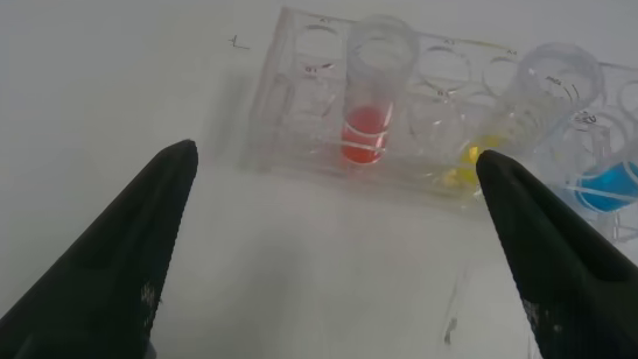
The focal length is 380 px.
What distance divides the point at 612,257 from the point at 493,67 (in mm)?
256

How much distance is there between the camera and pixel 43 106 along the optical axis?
0.279 m

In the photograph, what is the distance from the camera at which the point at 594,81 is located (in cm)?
15.9

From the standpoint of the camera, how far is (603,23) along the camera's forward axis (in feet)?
1.037

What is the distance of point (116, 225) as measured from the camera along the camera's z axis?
7.9 centimetres

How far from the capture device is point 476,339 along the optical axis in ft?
0.756

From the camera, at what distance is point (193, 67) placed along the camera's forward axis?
0.293 m

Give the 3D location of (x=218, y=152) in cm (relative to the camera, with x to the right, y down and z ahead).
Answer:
(-7.2, -2.0, 26.9)

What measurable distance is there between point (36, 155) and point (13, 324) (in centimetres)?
26.0

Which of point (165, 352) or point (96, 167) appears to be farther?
point (96, 167)

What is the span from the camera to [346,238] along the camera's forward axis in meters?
0.249

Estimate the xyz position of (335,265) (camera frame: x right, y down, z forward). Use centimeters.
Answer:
(1.0, 5.5, 24.3)

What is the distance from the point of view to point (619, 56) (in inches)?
12.02

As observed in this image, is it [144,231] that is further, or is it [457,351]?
[457,351]

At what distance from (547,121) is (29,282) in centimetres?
31.3

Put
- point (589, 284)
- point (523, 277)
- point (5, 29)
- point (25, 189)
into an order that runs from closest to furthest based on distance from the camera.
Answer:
point (589, 284)
point (523, 277)
point (25, 189)
point (5, 29)

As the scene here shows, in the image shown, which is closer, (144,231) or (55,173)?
(144,231)

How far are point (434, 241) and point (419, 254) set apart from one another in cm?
1.4

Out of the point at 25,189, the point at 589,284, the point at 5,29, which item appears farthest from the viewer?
the point at 5,29

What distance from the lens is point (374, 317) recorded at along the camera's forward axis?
0.765 feet

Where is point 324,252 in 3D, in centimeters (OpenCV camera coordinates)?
(0.3, 4.7, 24.6)

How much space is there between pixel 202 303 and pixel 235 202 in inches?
2.66

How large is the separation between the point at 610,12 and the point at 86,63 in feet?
1.420
